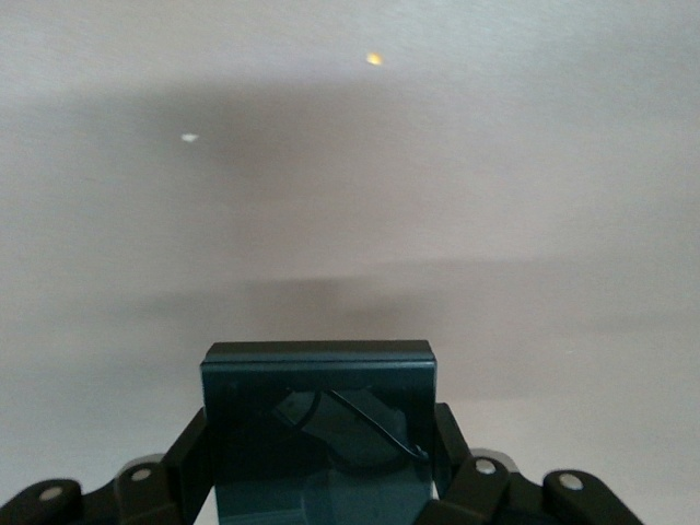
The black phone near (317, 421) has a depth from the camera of 12.7 centimetres.
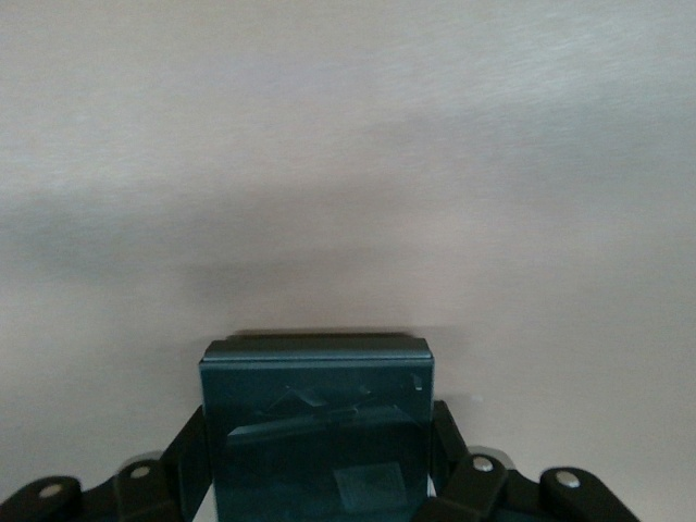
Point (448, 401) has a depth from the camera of 15.2 centimetres.
